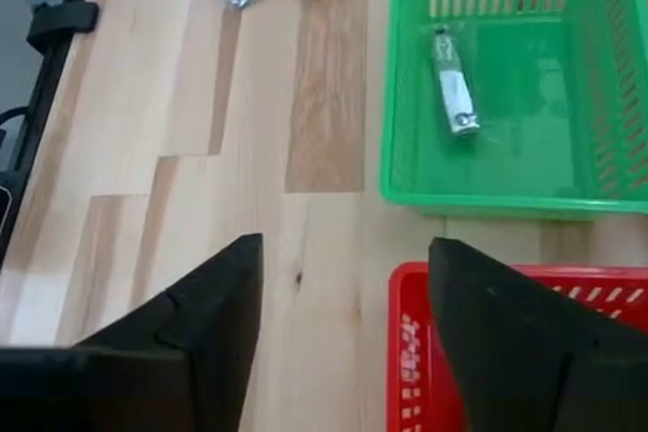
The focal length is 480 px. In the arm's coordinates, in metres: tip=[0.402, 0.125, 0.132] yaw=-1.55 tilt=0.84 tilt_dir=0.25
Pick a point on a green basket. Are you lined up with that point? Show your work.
Green basket: at (568, 155)
Spot straight below the gripper: (379, 311)
Offset right in the image ~ 0.098 m
Offset up in the image ~ 0.084 m
Image right, in the arm's axes = (cos(yaw), sin(yaw)) = (cos(-1.55), sin(-1.55)) = (0.021, -1.000)
Image up, in the arm's axes = (-sin(yaw), cos(yaw)) = (1.000, 0.021)
Move = offset right * image right + offset up * image up = 0.098 * (0.021, -1.000) + 0.084 * (1.000, 0.021) = (0.086, -0.096) m
Target = tip + move = (0.402, 0.125) + (0.086, -0.096) = (0.488, 0.029) m
Length of the move = sqrt(0.086**2 + (-0.096)**2) = 0.129 m
Lined up (within 0.02 m)? 0.129 >= 0.02, so no
